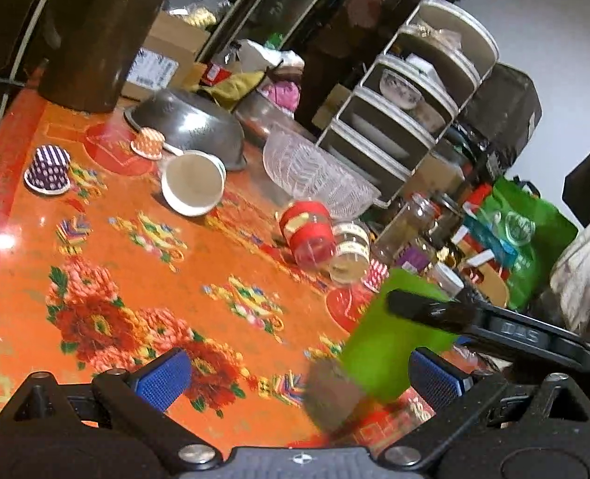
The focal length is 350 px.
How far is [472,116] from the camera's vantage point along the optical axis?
107.6 cm

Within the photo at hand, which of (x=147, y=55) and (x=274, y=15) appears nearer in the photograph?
(x=147, y=55)

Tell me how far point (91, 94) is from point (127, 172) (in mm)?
198

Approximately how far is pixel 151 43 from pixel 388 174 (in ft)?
1.912

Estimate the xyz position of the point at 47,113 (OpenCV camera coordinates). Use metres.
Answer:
(-0.346, -0.186, 0.375)

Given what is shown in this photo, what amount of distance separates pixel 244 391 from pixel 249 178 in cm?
44.1

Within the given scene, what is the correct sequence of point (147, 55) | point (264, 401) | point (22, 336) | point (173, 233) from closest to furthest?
point (22, 336), point (264, 401), point (173, 233), point (147, 55)

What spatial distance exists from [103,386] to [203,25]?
761mm

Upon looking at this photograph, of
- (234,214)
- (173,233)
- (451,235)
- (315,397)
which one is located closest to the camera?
(315,397)

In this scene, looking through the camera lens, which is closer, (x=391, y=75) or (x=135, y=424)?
(x=135, y=424)

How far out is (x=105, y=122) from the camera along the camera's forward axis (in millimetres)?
460

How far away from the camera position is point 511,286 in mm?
941

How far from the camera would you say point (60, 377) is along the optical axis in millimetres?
152

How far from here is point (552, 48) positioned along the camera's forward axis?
3.608ft

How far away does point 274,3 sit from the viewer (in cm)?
108.6

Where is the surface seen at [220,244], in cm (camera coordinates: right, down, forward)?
(-8.1, 0.5, 37.3)

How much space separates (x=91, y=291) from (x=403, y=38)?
2.530 ft

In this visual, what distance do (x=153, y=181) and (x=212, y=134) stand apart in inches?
7.09

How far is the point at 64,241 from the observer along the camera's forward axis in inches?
9.25

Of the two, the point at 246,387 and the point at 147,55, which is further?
the point at 147,55

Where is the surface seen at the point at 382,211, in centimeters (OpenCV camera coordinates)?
(21.1, -7.0, 82.0)

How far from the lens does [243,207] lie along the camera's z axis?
488 mm

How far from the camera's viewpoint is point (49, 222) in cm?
23.8
